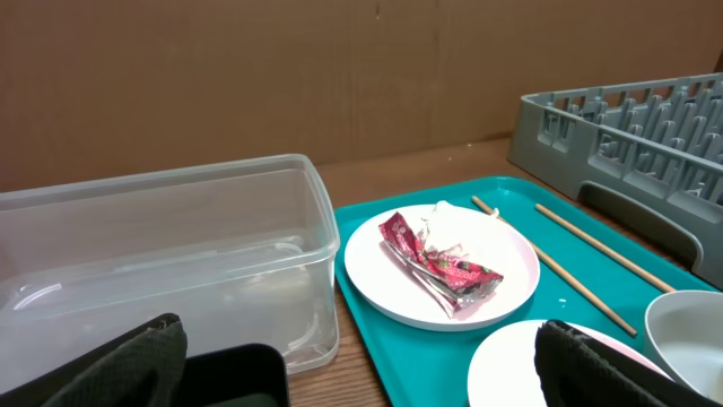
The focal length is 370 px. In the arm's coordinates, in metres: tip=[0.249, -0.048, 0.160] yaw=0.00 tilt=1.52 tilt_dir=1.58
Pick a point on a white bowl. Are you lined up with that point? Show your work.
White bowl: pixel (684, 314)
Where the gripper would land if lowered straight down: below the picture
Error right in the picture ≈ 0.238 m
Error up in the picture ≈ 0.134 m
Picture right, in the arm's axes = (cos(yaw), sin(yaw)) = (cos(0.00), sin(0.00)) = (1.000, 0.000)
Picture up, in the arm's axes = (-sin(yaw), cos(yaw)) = (0.000, 1.000)
Move = error right × picture right + error up × picture up = 0.238 × (1.000, 0.000) + 0.134 × (0.000, 1.000) = (0.238, 0.134) m
New position = tip + move = (0.249, -0.048) + (0.238, 0.134) = (0.487, 0.086) m
Distance to move = √(0.238² + 0.134²) = 0.273 m
Lined up (within 0.02 m)? 0.273 ≥ 0.02, so no
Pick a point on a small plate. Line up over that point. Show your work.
Small plate: pixel (390, 288)
Where the gripper would land if lowered straight down: below the picture
Error right in the picture ≈ 0.021 m
Error up in the picture ≈ 0.198 m
Picture right, in the arm's axes = (cos(yaw), sin(yaw)) = (cos(0.00), sin(0.00)) = (1.000, 0.000)
Picture up, in the arm's axes = (-sin(yaw), cos(yaw)) = (0.000, 1.000)
Move = error right × picture right + error up × picture up = 0.021 × (1.000, 0.000) + 0.198 × (0.000, 1.000) = (0.021, 0.198) m
New position = tip + move = (0.249, -0.048) + (0.021, 0.198) = (0.270, 0.150) m
Distance to move = √(0.021² + 0.198²) = 0.199 m
Lined up already (within 0.02 m)? 0.199 ≥ 0.02, so no
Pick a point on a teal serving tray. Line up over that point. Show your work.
Teal serving tray: pixel (420, 357)
Where the gripper would land if lowered straight down: below the picture
Error right in the picture ≈ 0.040 m
Error up in the picture ≈ 0.126 m
Picture right, in the arm's axes = (cos(yaw), sin(yaw)) = (cos(0.00), sin(0.00)) = (1.000, 0.000)
Picture up, in the arm's axes = (-sin(yaw), cos(yaw)) = (0.000, 1.000)
Move = error right × picture right + error up × picture up = 0.040 × (1.000, 0.000) + 0.126 × (0.000, 1.000) = (0.040, 0.126) m
New position = tip + move = (0.249, -0.048) + (0.040, 0.126) = (0.289, 0.078) m
Distance to move = √(0.040² + 0.126²) = 0.132 m
Lined up already (within 0.02 m)? 0.132 ≥ 0.02, so no
